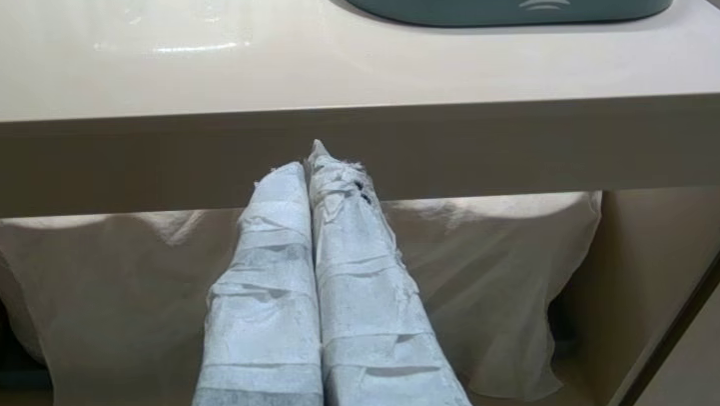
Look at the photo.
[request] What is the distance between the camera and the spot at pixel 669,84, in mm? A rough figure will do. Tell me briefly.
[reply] I'd say 534 millimeters.
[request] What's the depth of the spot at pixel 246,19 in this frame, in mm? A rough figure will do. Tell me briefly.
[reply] Looks like 570 millimeters.
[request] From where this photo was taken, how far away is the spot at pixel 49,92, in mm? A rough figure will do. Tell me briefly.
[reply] The depth is 454 millimeters.
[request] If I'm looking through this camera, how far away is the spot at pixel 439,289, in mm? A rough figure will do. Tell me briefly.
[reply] Around 787 millimeters.
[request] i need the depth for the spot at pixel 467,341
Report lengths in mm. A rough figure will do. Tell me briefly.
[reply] Roughly 831 millimeters from the viewpoint.
